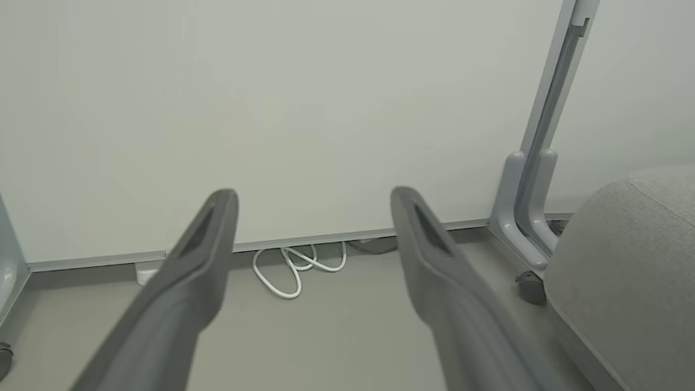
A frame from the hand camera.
The distance between the lens and the point at 132,174 is 66 centimetres.
The straight-line distance between the point at 132,174 and the point at 47,228 is 18 centimetres.
Judging by eye, the point at 370,115 is 72 centimetres from the camera.
Between the point at 306,166 and the point at 173,7, the more distant from the lens is the point at 306,166.
Measured from the camera, the point at 517,83 is 77 centimetres away.
From the lens, the point at 47,228 is about 68 centimetres away.
The distance of the point at 317,66 from the point at 370,115 is about 13 centimetres.
The z-distance from the camera to the point at 317,66 is 65 centimetres.
